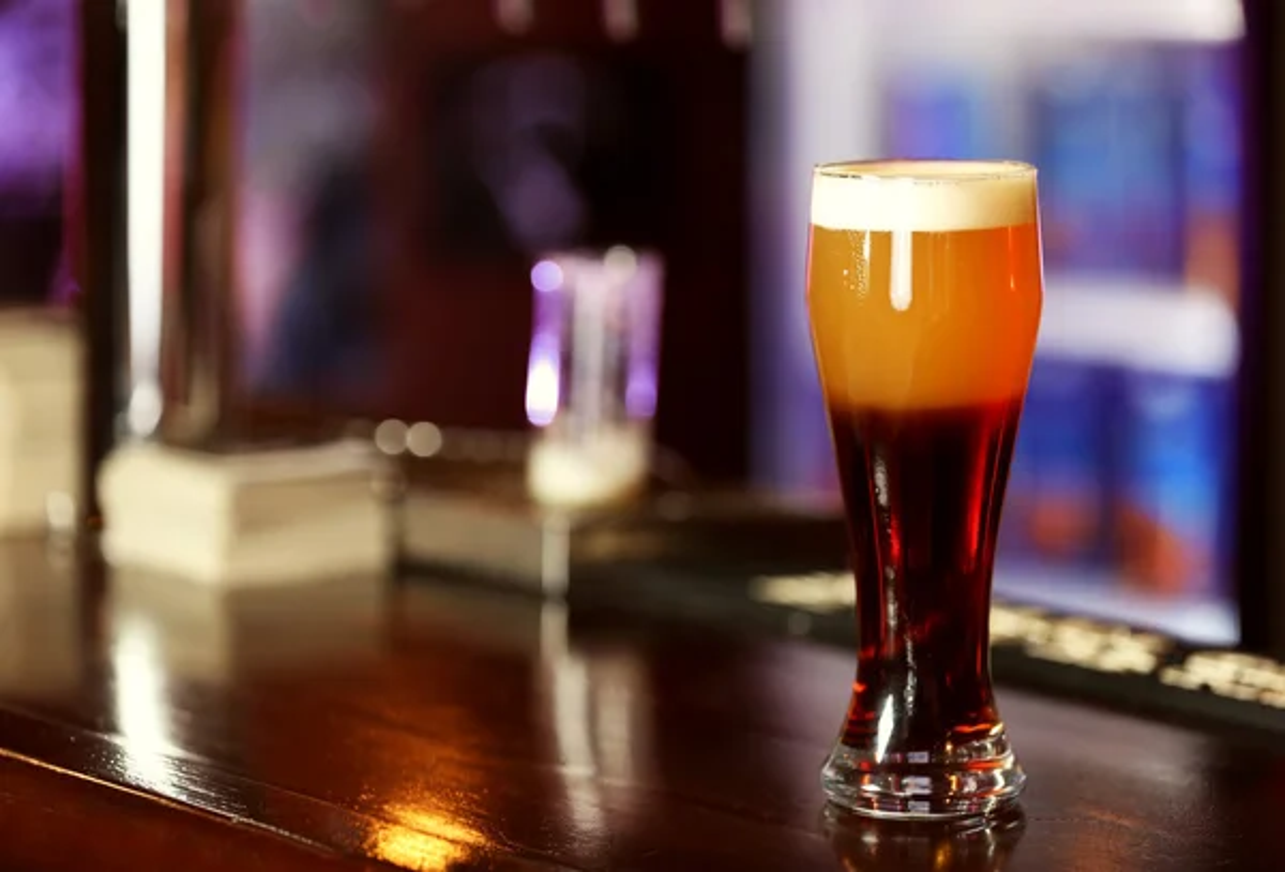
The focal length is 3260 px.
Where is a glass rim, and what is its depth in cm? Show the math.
Pixel: (926, 170)
Edge pixels: (812, 170), (1035, 170)
Span in the image = 1035 − 812 = 223 px
Actual span ≈ 7.7 cm
Depth = focal length × actual span / span in the image = 3260 × 7.7 / 223 = 112.6 cm
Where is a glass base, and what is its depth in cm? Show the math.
Pixel: (926, 780)
Edge pixels: (821, 785), (1024, 778)
Span in the image = √((1024 − 821)² + (785 − 778)²) = 203 px
Actual span ≈ 7.0 cm
Depth = focal length × actual span / span in the image = 3260 × 7.0 / 203 = 112.4 cm
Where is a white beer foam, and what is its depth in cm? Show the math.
Pixel: (924, 196)
Edge pixels: (812, 198), (1033, 193)
Span in the image = √((1033 − 812)² + (198 − 193)²) = 221 px
Actual span ≈ 7.4 cm
Depth = focal length × actual span / span in the image = 3260 × 7.4 / 221 = 109.2 cm
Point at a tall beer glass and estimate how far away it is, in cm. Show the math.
Pixel: (924, 457)
Edge pixels: (924, 161), (924, 817)
Span in the image = 817 − 161 = 656 px
Actual span ≈ 22.4 cm
Depth = focal length × actual span / span in the image = 3260 × 22.4 / 656 = 111.3 cm
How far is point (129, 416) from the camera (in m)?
1.72
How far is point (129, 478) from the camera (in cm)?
162.4
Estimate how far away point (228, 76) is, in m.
1.67
